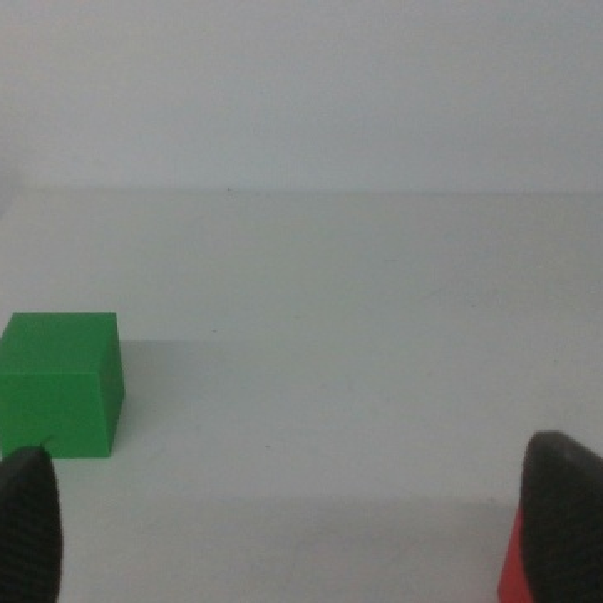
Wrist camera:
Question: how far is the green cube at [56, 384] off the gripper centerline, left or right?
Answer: left: 0.10 m

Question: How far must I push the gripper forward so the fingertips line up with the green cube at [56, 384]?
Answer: 0.21 m

